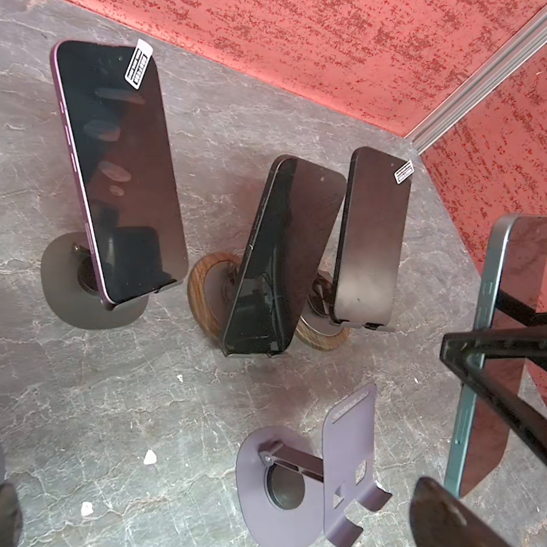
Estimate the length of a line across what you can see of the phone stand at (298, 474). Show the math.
Physical span ~ 9.9 cm
Opposite edges: (236, 484), (373, 464)
Span in pixels = sqrt((373 - 236)**2 + (484 - 464)**2) = 138 px
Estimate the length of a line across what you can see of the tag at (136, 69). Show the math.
Physical span ~ 2.8 cm
Opposite edges: (131, 84), (146, 43)
Span in pixels = sqrt((146 - 131)**2 + (84 - 43)**2) = 44 px
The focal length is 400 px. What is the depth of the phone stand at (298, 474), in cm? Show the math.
Depth = focal length * physical span / span in pixels = 400 * 9.9 / 138 = 28.7 cm
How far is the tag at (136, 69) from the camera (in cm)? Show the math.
Depth = focal length * physical span / span in pixels = 400 * 2.8 / 44 = 25.5 cm
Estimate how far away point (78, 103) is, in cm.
22.5
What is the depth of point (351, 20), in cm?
57.4
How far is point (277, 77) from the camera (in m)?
0.63
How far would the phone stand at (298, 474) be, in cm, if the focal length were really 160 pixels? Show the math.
Depth = focal length * physical span / span in pixels = 160 * 9.9 / 138 = 11.5 cm
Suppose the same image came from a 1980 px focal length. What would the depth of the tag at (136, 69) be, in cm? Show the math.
Depth = focal length * physical span / span in pixels = 1980 * 2.8 / 44 = 126.0 cm
